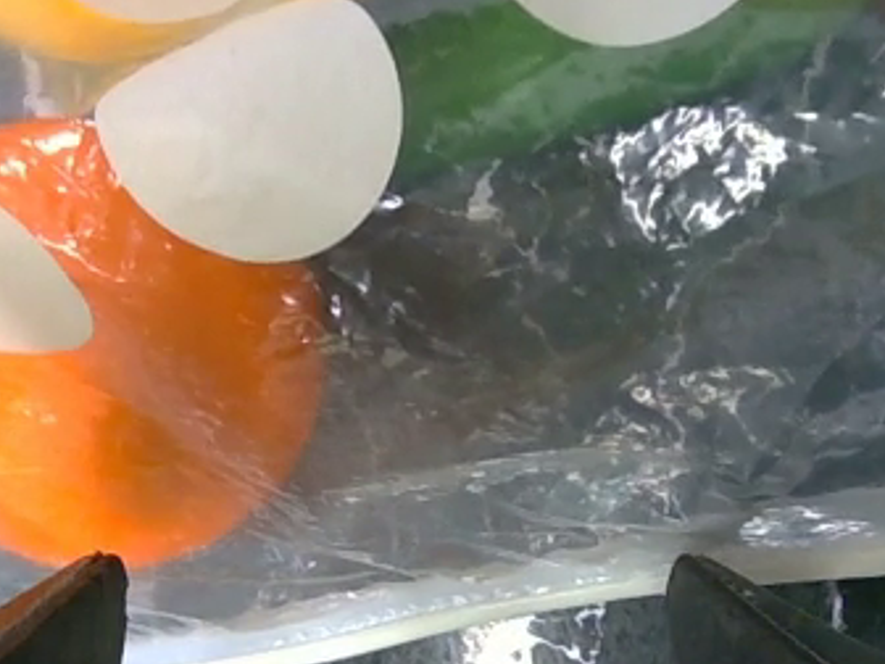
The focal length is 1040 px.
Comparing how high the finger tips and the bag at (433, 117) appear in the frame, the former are lower.
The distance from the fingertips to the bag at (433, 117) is 2.8 in.
